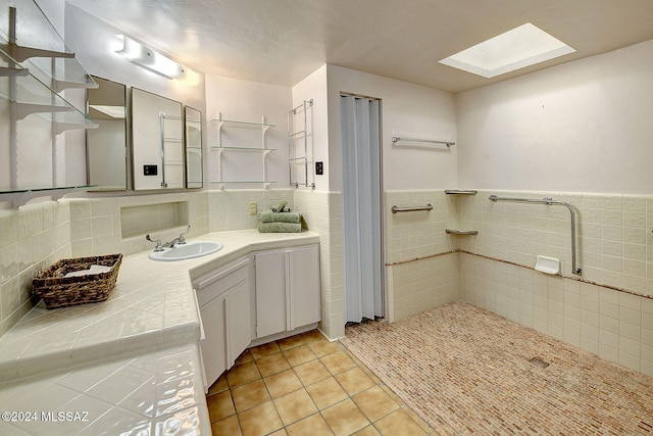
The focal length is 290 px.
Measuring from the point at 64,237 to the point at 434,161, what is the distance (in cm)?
297

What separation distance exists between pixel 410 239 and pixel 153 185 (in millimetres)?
2248

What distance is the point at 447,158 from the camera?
312 centimetres

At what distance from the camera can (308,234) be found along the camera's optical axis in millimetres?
2541

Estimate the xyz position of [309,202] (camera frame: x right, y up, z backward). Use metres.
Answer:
(-0.15, 0.14, -2.64)

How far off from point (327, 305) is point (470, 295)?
5.48 ft

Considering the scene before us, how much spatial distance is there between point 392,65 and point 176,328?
2.38m

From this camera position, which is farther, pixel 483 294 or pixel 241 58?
pixel 483 294

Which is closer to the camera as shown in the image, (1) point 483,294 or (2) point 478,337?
(2) point 478,337

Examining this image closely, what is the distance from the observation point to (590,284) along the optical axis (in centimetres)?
223

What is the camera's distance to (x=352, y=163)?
260 centimetres

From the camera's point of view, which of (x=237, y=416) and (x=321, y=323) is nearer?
(x=237, y=416)

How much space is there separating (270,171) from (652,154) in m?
2.83

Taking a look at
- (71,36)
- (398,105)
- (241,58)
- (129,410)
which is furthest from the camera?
(398,105)

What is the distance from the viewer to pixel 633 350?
2021mm

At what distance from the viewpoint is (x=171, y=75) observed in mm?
2186

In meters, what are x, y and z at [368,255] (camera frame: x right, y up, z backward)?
(0.40, -0.35, -2.74)

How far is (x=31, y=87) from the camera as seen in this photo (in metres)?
1.08

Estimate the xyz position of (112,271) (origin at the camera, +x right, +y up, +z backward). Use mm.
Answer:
(-912, -226, -1250)

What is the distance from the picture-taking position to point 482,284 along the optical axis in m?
3.01

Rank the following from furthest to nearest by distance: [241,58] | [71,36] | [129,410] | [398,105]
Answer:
1. [398,105]
2. [241,58]
3. [71,36]
4. [129,410]

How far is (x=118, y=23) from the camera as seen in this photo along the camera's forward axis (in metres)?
1.75

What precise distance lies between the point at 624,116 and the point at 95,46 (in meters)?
3.44
